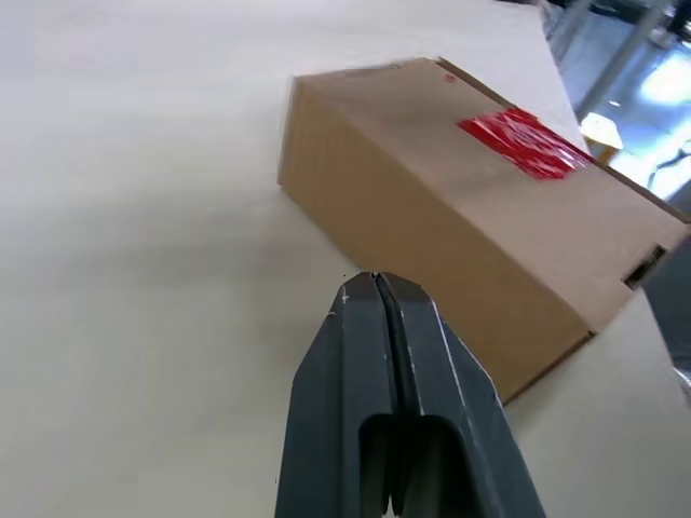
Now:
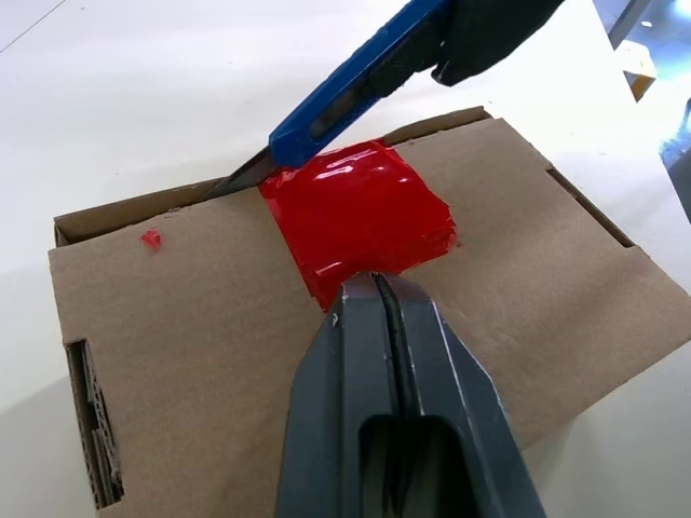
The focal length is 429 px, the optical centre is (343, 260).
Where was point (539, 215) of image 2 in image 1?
[500, 186]
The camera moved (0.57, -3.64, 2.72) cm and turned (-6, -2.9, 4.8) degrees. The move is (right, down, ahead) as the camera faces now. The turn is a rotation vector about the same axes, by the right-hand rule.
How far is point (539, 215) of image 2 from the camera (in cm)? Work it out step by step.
Same point in image 1: (500, 186)
Lens distortion: small
With the camera's turn undone = (500, 186) rotated by (6, 2.9, -4.8) degrees = (521, 122)
Disparity in y = 122 - 215 = -93 px
Pixels from centre = 122 - 260 = -138 px
Depth = (focal length × move down - pixels from centre × move ahead) / disparity = (429 × (-3.64) - (-138) × 2.72) / (-93) = (-1561.56 - (-375.36)) / (-93) = -1186.2 / (-93) = 12.8 cm
